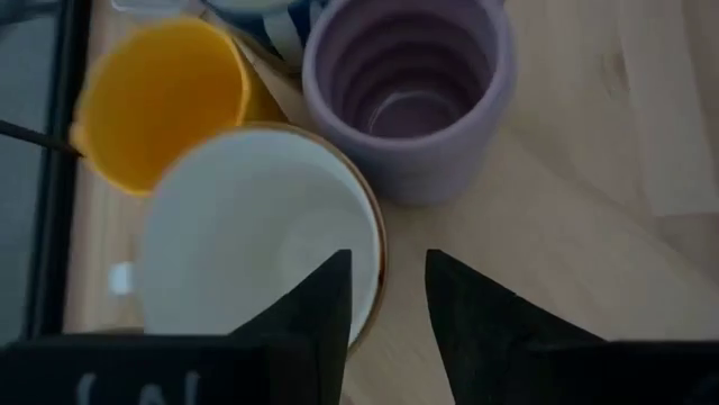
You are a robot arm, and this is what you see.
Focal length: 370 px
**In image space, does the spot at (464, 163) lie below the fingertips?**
no

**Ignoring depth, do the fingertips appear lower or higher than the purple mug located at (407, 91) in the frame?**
lower

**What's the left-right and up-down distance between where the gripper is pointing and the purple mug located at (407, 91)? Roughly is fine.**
right 1 in, up 2 in

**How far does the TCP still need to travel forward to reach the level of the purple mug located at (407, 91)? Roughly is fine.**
6 in

